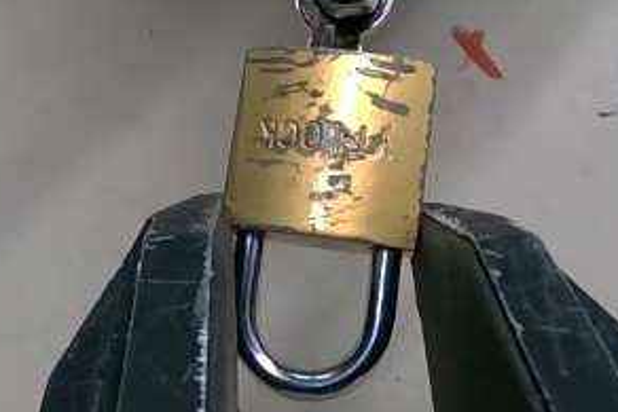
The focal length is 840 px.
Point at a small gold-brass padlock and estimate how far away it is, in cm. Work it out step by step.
Location: (335, 123)
Edge pixels: (236, 131), (427, 156)
Size in pixels = sqrt((427 - 236)**2 + (156 - 131)**2) = 193 px
Actual size ~ 2.5 cm
Distance = focal length * actual size / size in pixels = 840 * 2.5 / 193 = 10.9 cm
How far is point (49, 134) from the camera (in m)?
0.189
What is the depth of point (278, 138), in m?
0.105
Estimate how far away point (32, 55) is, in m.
0.196
